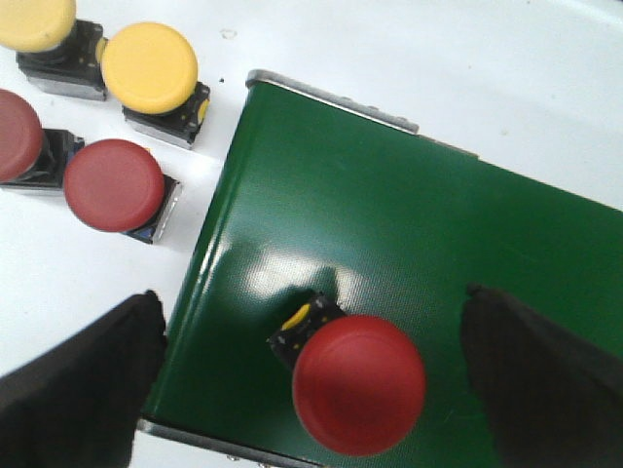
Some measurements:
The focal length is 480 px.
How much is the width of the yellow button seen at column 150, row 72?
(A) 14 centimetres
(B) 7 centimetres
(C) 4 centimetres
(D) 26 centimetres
C
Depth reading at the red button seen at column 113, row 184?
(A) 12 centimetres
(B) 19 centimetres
B
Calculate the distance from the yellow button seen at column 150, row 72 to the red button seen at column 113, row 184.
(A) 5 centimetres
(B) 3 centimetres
A
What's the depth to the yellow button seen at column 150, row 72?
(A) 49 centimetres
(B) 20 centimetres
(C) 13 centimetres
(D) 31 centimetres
B
